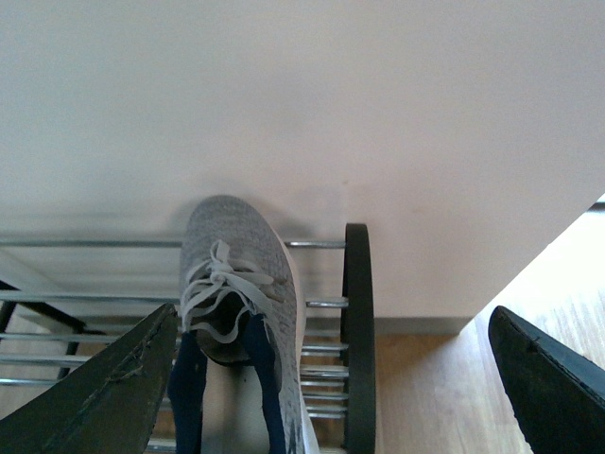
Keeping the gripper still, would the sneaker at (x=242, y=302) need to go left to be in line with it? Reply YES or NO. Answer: NO
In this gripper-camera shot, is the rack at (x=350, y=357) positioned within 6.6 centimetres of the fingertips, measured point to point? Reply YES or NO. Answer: NO
